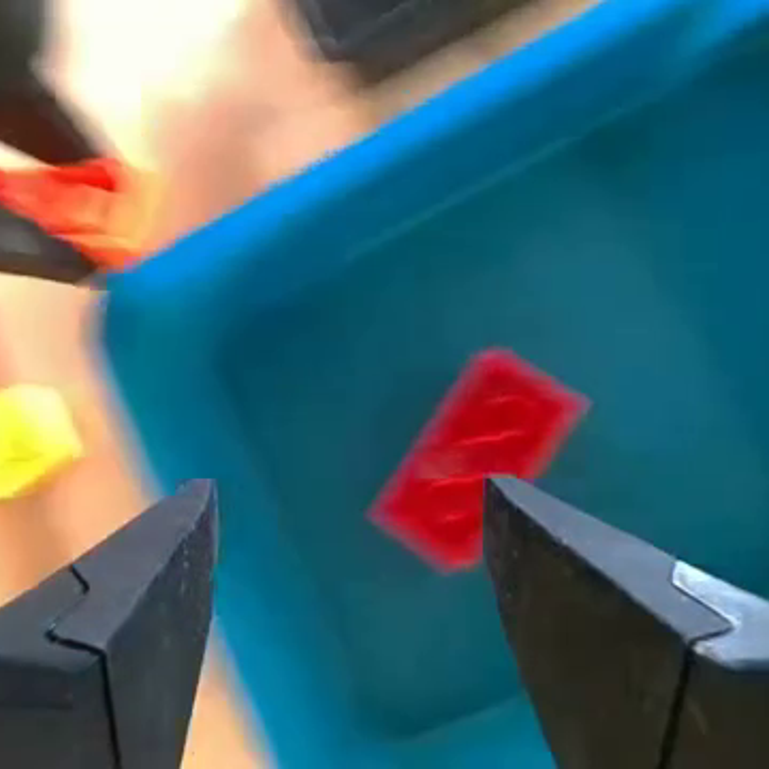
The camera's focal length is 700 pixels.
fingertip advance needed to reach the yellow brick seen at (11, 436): 5.8 in
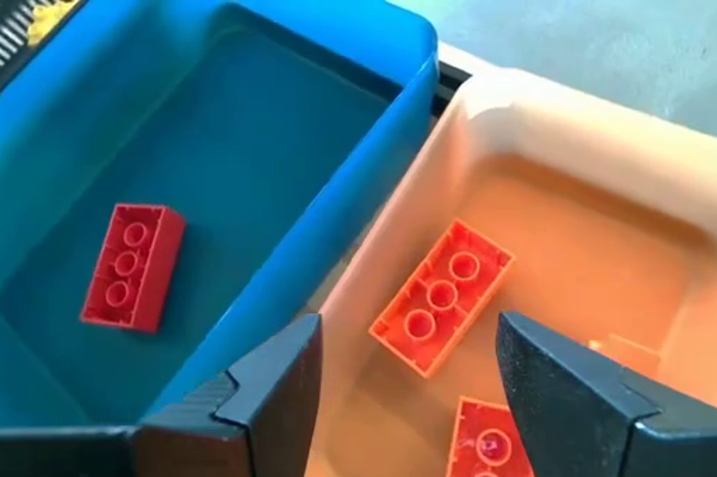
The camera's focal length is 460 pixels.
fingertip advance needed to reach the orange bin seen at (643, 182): 3.9 in
